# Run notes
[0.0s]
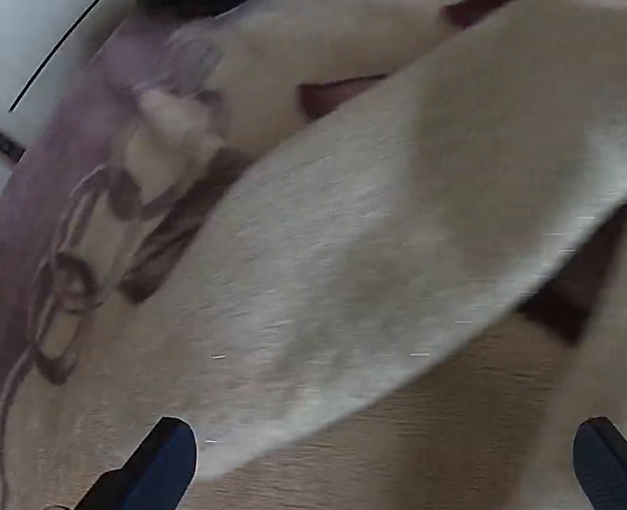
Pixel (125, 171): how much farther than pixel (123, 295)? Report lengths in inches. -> 2.5
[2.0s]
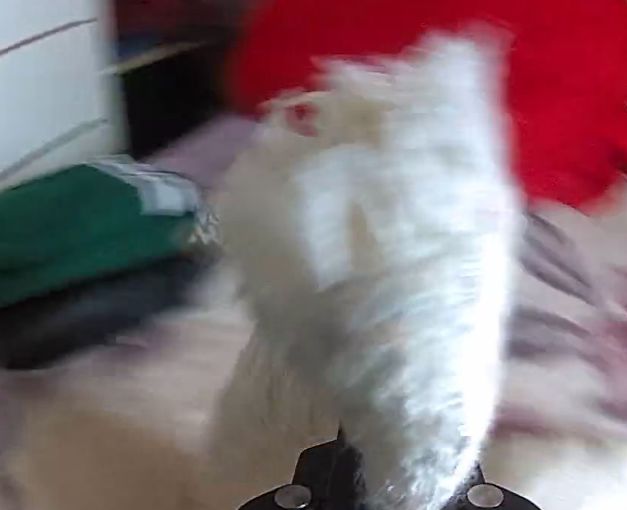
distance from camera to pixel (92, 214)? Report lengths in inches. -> 18.5
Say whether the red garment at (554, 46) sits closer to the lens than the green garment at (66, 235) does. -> nope
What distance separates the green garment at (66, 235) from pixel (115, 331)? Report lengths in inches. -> 4.5
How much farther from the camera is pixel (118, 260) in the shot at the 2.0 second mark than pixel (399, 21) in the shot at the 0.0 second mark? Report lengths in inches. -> 4.7
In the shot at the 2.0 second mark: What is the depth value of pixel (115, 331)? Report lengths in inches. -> 17.8
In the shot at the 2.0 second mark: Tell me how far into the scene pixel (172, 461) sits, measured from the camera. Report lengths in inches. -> 14.2
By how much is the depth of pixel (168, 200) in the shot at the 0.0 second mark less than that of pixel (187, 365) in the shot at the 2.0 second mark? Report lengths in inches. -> 4.2
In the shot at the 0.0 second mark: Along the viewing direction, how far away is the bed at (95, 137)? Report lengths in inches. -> 17.0
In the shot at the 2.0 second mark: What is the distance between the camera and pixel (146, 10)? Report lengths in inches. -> 51.4
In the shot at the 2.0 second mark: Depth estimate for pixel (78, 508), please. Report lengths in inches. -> 12.4
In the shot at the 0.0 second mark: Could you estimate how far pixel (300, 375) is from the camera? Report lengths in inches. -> 7.7
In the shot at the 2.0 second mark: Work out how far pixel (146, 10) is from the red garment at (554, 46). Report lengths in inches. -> 48.9
